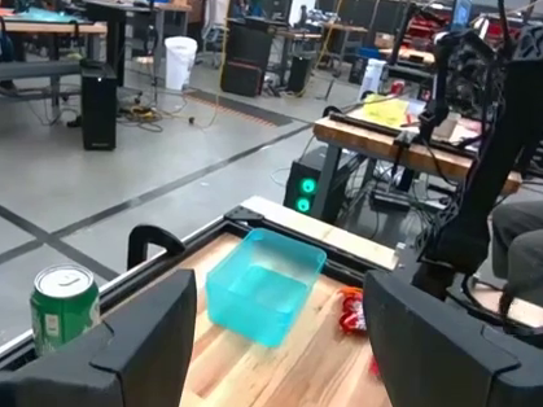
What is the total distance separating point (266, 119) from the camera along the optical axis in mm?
5146

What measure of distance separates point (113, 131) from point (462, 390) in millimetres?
3650

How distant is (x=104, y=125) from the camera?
3365 mm

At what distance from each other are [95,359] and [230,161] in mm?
3703

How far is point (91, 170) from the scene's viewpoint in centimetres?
303.5

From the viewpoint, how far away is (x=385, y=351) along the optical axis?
0.094 metres

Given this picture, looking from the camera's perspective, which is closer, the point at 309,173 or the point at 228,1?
the point at 309,173

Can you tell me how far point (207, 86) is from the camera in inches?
237.78

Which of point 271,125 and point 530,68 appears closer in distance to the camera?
point 530,68

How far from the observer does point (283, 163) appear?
389.6 cm

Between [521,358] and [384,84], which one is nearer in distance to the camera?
[521,358]

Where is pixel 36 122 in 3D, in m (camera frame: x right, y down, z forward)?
(-2.142, -0.740, 3.711)

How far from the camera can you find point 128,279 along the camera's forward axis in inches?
23.35

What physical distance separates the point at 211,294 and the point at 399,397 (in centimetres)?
48.2

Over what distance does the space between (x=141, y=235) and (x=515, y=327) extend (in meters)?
0.602

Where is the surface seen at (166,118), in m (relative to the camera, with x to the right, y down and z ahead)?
(-1.142, -0.915, 4.508)

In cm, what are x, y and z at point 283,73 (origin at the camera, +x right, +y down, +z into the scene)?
(14.9, -182.0, 596.4)

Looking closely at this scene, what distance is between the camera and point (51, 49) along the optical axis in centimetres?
347.8

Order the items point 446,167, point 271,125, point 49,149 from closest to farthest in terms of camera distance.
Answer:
point 446,167, point 49,149, point 271,125

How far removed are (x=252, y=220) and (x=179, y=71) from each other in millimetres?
5036

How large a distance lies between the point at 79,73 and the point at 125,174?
117.7cm

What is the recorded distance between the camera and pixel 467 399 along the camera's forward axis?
67 mm

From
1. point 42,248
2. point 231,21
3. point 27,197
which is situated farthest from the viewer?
point 231,21
